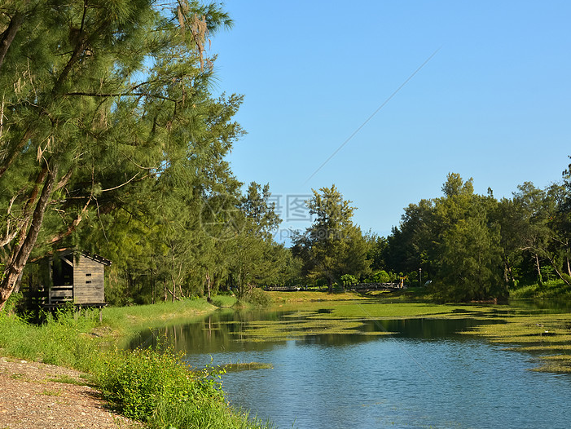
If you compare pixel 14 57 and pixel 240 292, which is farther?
pixel 240 292

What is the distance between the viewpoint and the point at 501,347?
74.6ft

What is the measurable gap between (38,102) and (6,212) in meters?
3.57

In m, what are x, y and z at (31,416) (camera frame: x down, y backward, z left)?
(2.50, -7.65, 3.15)

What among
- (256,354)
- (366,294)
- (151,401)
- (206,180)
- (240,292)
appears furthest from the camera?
(366,294)

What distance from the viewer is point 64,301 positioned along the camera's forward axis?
26940 millimetres

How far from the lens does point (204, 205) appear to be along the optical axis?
41.7 metres

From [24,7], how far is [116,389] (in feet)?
19.5

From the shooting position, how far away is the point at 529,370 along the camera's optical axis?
17.7m

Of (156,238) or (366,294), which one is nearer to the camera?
(156,238)

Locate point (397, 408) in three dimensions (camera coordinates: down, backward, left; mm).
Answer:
(4309, -13924, -2501)

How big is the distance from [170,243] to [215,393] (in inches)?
1347

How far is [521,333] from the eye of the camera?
27.1 meters

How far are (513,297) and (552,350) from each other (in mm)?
38986

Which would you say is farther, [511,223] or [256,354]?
[511,223]

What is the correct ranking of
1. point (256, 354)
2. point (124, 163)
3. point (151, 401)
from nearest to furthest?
point (151, 401)
point (124, 163)
point (256, 354)

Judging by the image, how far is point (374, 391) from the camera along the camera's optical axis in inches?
623

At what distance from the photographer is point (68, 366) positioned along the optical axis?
41.9 feet

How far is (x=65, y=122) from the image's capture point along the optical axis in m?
9.84

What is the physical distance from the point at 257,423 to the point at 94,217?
37.8 ft

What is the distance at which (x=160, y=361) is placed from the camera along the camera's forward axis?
35.0 feet

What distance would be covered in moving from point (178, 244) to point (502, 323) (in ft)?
73.6

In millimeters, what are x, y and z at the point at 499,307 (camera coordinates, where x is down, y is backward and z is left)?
(6931, -46659, -15904)
